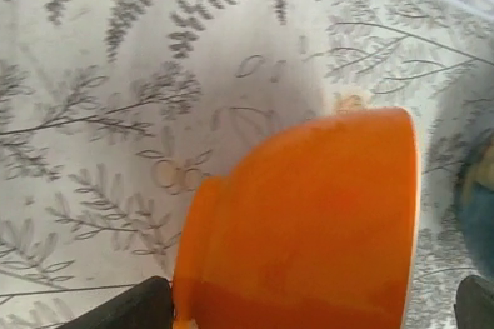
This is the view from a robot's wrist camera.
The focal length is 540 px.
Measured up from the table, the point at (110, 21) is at 0.0 inches.
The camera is 6.6 inches above the table.
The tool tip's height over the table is 2.6 inches.
